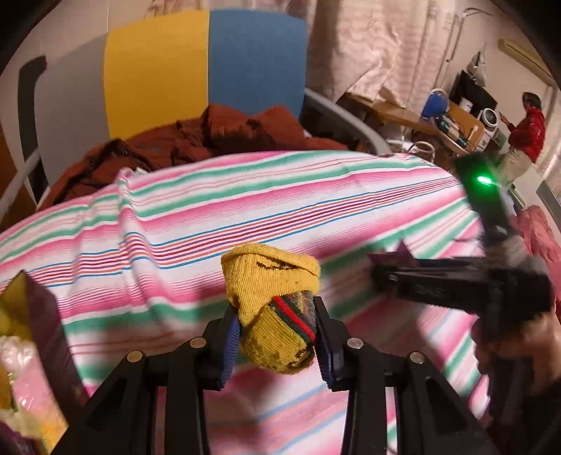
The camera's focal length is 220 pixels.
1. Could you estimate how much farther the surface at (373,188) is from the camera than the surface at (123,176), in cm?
7.8 centimetres
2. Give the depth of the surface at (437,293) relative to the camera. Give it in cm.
10.7 centimetres
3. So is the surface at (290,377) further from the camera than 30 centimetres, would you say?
no
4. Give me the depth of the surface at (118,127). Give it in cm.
51.6 centimetres
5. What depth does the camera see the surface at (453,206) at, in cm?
34.6 centimetres
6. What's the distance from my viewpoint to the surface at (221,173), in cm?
27.5 centimetres
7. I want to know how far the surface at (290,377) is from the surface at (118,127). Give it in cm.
84.0 centimetres
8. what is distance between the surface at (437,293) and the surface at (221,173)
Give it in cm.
27.6 centimetres
